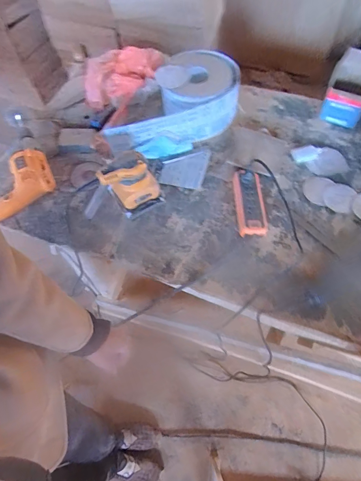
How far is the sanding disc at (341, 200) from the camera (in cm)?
84.6
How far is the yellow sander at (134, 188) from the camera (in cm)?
77.0
